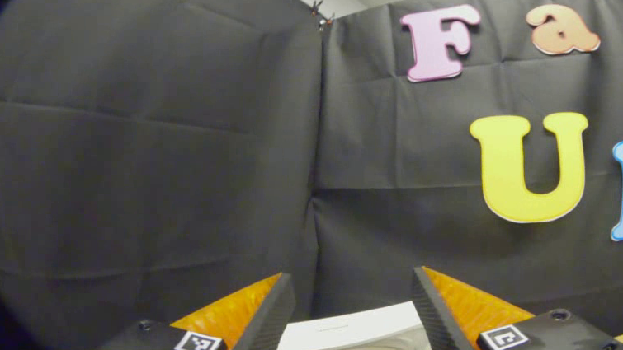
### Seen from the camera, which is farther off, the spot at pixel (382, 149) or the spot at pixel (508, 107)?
The spot at pixel (382, 149).

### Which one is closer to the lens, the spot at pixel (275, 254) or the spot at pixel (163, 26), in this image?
The spot at pixel (163, 26).

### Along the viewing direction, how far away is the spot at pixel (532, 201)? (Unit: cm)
About 48 centimeters.

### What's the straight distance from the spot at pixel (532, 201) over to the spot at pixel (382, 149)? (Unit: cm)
About 47 centimeters.

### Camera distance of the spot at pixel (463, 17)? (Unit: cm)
About 65 centimeters.

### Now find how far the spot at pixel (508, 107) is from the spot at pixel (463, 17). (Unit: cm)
About 44 centimeters.

